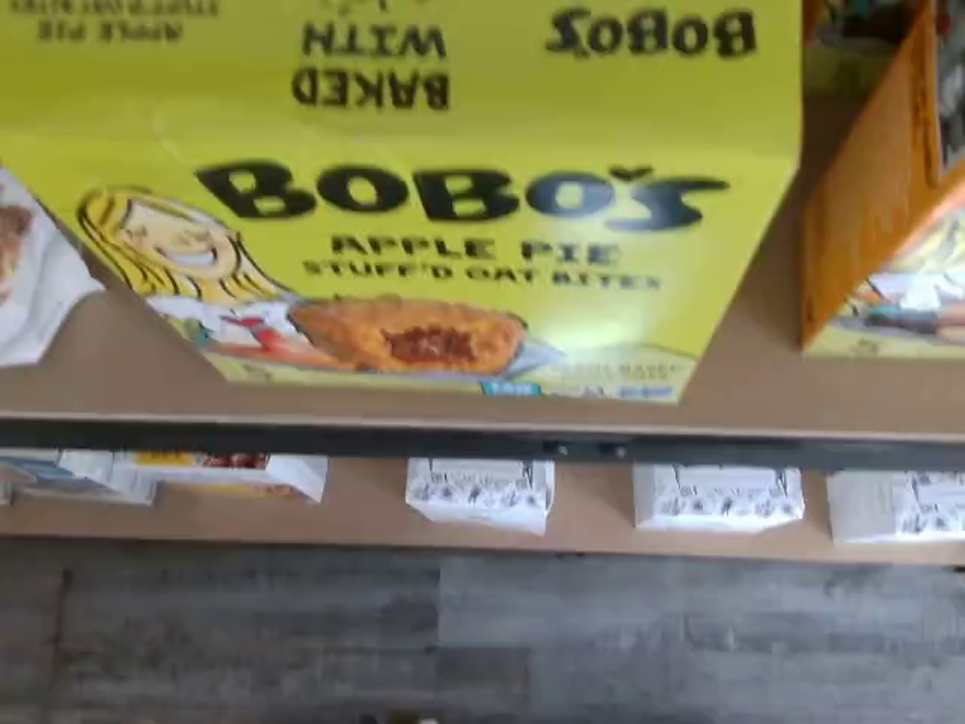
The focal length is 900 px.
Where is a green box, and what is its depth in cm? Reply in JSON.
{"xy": [438, 225], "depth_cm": 19.8}
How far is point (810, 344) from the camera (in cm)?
29.7
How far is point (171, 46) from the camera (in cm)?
17.3
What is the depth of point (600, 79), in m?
0.166
